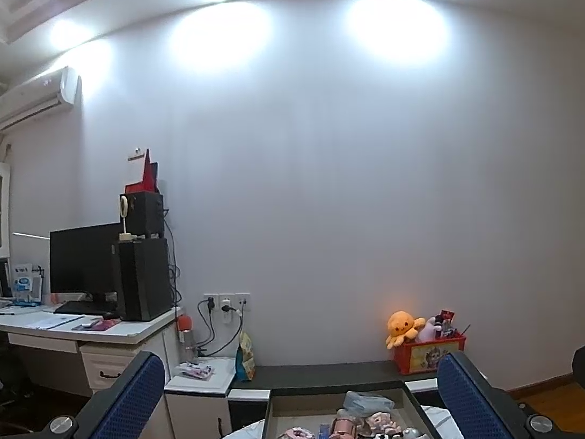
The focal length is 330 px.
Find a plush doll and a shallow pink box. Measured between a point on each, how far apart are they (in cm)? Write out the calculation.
Plush doll: pixel (402, 327), depth ≈ 143.1 cm
Shallow pink box: pixel (306, 407), depth ≈ 61.4 cm
Gap in the image plane ≈ 45.8 cm
Depth gap = 143.1 - 61.4 = 81.7 cm
Total distance = √(gap in the image plane² + depth gap²) = √(45.8² + 81.7²) = 93.7 cm
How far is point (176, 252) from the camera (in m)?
1.609
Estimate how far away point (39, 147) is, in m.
1.628
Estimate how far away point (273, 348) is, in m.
1.621
